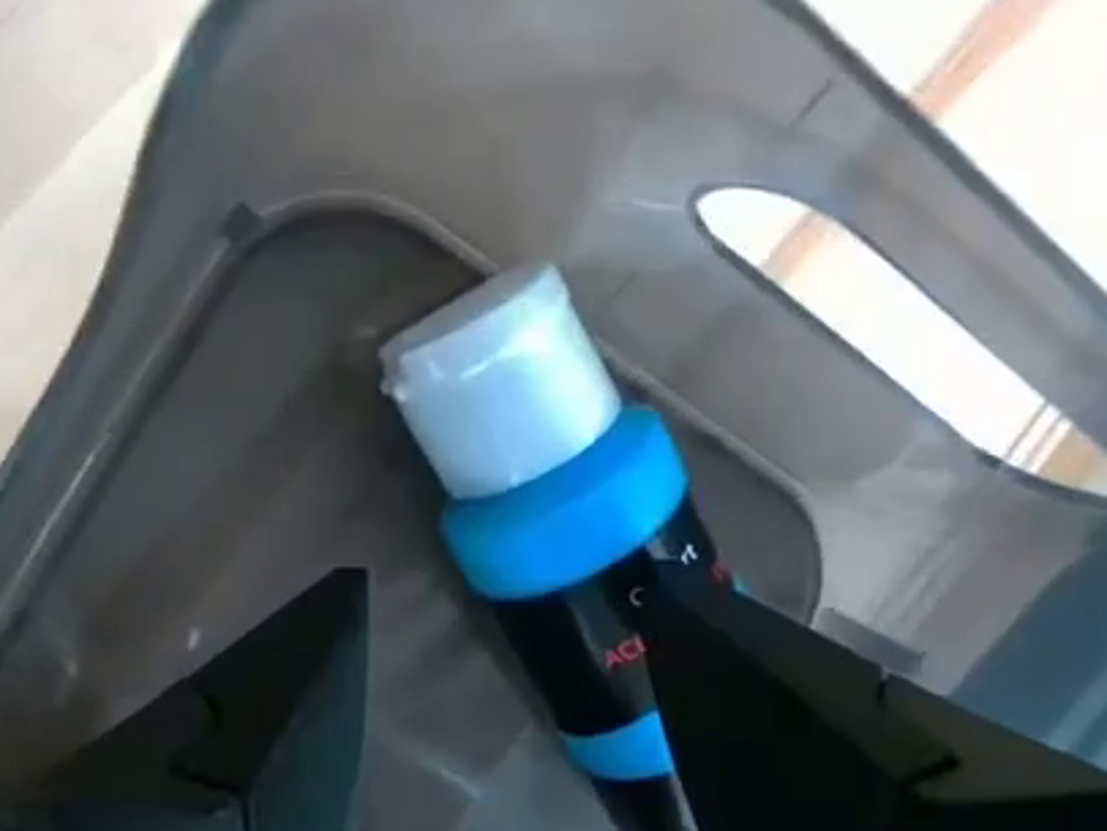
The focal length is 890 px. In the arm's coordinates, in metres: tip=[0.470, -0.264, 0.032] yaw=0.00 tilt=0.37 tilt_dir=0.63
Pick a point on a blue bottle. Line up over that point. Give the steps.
Blue bottle: pixel (573, 529)
Spot straight below the gripper: (501, 577)
Error right in the image ≈ 0.009 m
Error up in the image ≈ 0.007 m
Image right, in the arm's axes = (cos(yaw), sin(yaw)) = (cos(0.00), sin(0.00)) = (1.000, 0.000)
Image up, in the arm's axes = (-sin(yaw), cos(yaw)) = (0.000, 1.000)
Move = error right * image right + error up * image up = 0.009 * (1.000, 0.000) + 0.007 * (0.000, 1.000) = (0.009, 0.007) m
New position = tip + move = (0.470, -0.264) + (0.009, 0.007) = (0.479, -0.257) m
Length of the move = sqrt(0.009^2 + 0.007^2) = 0.011 m
Lined up to begin with (within 0.02 m)? 0.011 < 0.02, so yes
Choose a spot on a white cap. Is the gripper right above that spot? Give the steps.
White cap: pixel (503, 390)
Spot straight below the gripper: (501, 577)
Error right in the image ≈ 0.001 m
Error up in the image ≈ 0.025 m
Image right, in the arm's axes = (cos(yaw), sin(yaw)) = (cos(0.00), sin(0.00)) = (1.000, 0.000)
Image up, in the arm's axes = (-sin(yaw), cos(yaw)) = (0.000, 1.000)
Move = error right * image right + error up * image up = 0.001 * (1.000, 0.000) + 0.025 * (0.000, 1.000) = (0.001, 0.025) m
New position = tip + move = (0.470, -0.264) + (0.001, 0.025) = (0.471, -0.239) m
Length of the move = sqrt(0.001^2 + 0.025^2) = 0.025 m
Lined up (within 0.02 m)? 0.025 >= 0.02, so no
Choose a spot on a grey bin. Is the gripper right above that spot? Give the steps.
Grey bin: pixel (448, 115)
Spot straight below the gripper: (501, 577)
Error right in the image ≈ 0.000 m
Error up in the image ≈ 0.064 m
Image right, in the arm's axes = (cos(yaw), sin(yaw)) = (cos(0.00), sin(0.00)) = (1.000, 0.000)
Image up, in the arm's axes = (-sin(yaw), cos(yaw)) = (0.000, 1.000)
Move = error right * image right + error up * image up = 0.000 * (1.000, 0.000) + 0.064 * (0.000, 1.000) = (0.000, 0.064) m
New position = tip + move = (0.470, -0.264) + (0.000, 0.064) = (0.470, -0.200) m
Length of the move = sqrt(0.000^2 + 0.064^2) = 0.064 m
Lined up (within 0.02 m)? 0.064 >= 0.02, so no
